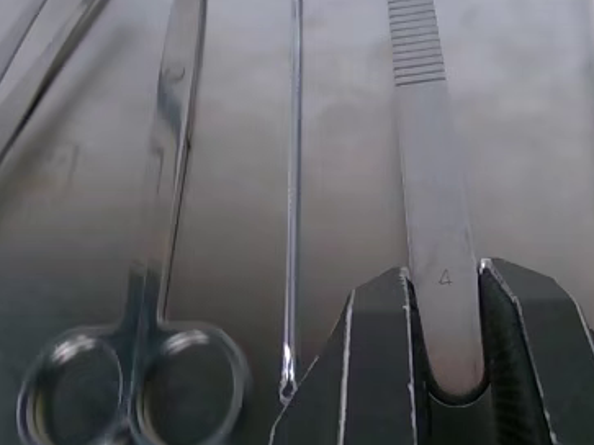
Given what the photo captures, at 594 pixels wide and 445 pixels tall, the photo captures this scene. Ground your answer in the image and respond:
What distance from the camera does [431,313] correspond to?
9.1cm

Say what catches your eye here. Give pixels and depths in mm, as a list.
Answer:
- thin probe [293,152]: 137 mm
- flat steel handle [424,103]: 119 mm

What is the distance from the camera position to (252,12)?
16.1 cm

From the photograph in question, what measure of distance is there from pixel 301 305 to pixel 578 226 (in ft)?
0.180

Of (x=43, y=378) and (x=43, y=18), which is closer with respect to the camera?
(x=43, y=378)

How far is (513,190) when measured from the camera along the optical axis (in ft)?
0.405

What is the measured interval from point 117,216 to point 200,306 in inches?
1.17

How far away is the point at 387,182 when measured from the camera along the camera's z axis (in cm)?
12.9

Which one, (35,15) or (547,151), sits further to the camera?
(35,15)

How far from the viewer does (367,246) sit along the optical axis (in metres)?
0.122

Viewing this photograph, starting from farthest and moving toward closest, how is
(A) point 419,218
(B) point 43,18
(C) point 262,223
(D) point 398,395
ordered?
1. (B) point 43,18
2. (C) point 262,223
3. (A) point 419,218
4. (D) point 398,395

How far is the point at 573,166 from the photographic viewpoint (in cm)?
12.4

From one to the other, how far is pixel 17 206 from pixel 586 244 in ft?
0.387

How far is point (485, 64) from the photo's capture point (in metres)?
0.140

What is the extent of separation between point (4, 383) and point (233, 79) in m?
0.079

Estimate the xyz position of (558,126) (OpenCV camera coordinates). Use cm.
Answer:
(5.5, -2.0, 12.9)

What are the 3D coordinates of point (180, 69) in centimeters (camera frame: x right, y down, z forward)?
(-2.7, -3.6, 15.6)

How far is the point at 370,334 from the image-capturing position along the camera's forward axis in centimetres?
7.5
